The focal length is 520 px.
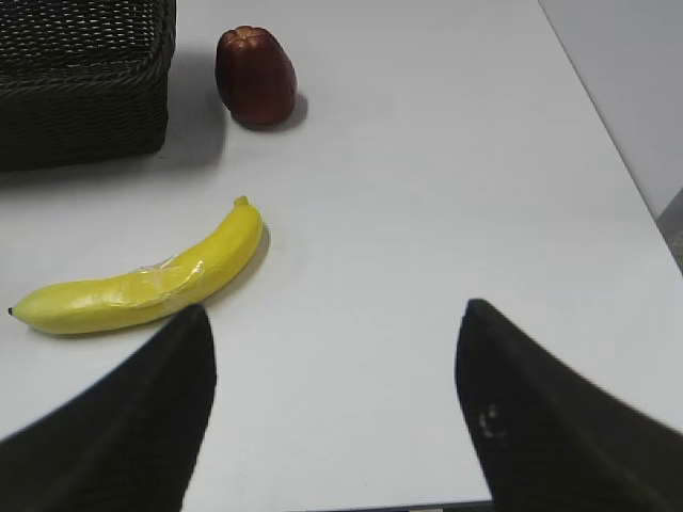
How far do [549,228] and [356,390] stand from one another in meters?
0.201

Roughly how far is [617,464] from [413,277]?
33.6 centimetres

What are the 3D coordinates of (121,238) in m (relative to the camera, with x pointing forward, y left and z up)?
(0.445, 0.188, -0.001)

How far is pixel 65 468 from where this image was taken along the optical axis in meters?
0.061

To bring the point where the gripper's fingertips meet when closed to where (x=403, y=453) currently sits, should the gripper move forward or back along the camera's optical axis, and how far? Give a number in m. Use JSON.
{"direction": "forward", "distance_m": 0.201}

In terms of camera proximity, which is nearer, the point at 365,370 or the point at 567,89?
the point at 365,370

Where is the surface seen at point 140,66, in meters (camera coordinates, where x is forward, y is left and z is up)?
(0.416, 0.161, 0.134)

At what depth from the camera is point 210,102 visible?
0.551m

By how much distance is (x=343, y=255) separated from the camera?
41.8 centimetres

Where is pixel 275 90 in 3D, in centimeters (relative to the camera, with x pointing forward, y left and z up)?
(49.0, 6.4, 13.7)

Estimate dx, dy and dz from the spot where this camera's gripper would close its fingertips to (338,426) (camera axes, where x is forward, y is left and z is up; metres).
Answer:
(0.215, 0.002, -0.096)

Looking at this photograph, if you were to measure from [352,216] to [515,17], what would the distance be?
0.351 meters

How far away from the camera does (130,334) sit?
1.263 ft

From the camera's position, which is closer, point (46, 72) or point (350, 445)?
point (350, 445)

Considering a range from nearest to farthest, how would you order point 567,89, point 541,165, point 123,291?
point 123,291 < point 541,165 < point 567,89

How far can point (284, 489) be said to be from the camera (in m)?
0.317

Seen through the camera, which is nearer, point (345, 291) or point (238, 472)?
point (238, 472)

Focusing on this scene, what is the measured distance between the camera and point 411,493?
30.9 cm

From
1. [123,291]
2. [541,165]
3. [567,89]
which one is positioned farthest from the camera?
[567,89]

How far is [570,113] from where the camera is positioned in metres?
0.501

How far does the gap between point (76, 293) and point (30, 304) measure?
34mm

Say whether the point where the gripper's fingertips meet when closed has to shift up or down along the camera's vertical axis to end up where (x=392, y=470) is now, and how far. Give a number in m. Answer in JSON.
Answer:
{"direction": "down", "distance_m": 0.116}

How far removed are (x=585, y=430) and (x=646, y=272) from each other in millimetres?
365

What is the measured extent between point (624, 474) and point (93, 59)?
0.637m

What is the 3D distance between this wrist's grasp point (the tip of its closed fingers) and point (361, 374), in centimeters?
24.4

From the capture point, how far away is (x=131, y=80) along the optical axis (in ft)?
1.345

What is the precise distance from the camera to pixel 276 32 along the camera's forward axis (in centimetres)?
62.6
